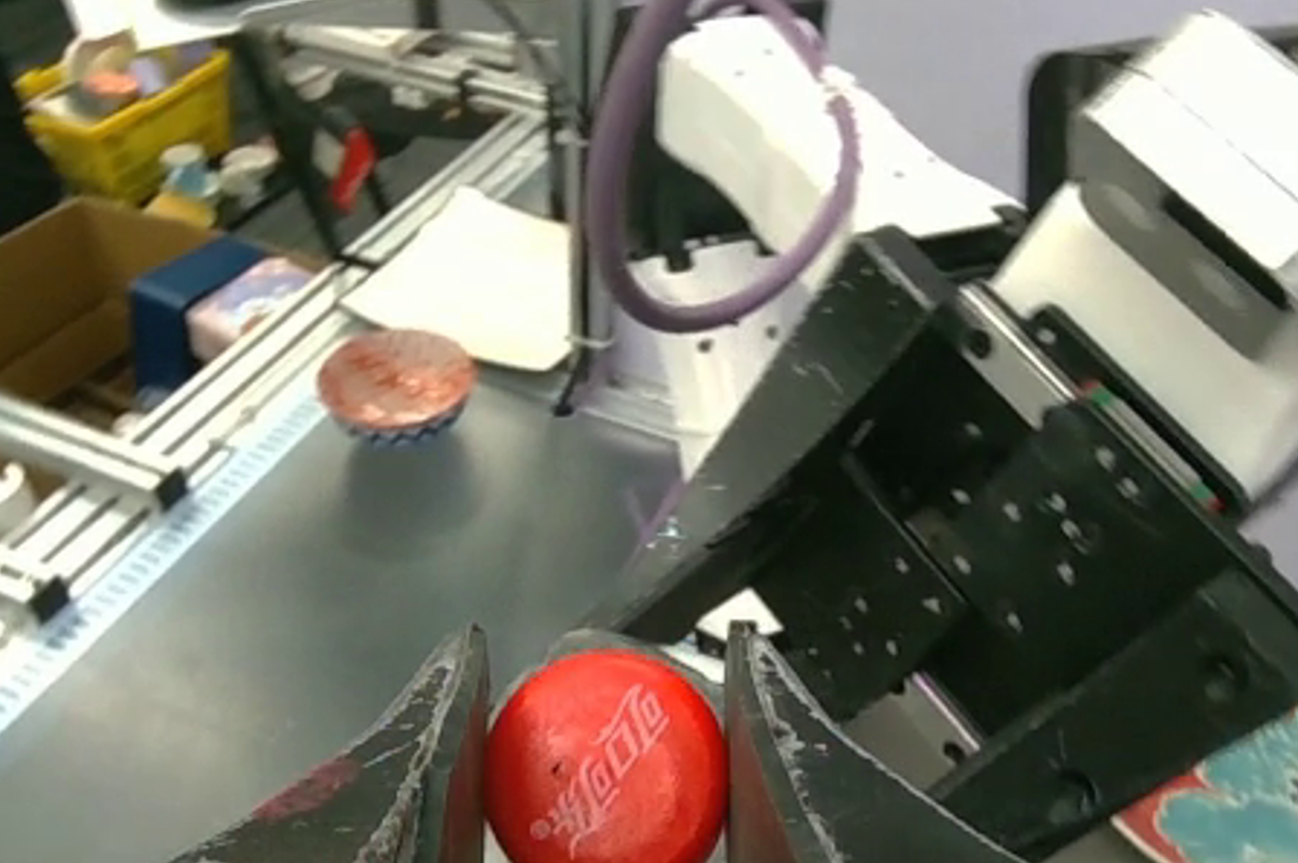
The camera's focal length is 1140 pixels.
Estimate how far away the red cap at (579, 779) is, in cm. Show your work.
Real size ~ 2.0 cm
Endpoints: (485, 779), (725, 779)
Size in pixels = 725 - 485 = 240 px
Distance = focal length * real size / size in pixels = 1140 * 2.0 / 240 = 9.5 cm
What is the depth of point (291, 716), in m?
0.71
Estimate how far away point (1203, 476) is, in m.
0.19
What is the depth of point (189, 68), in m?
2.66
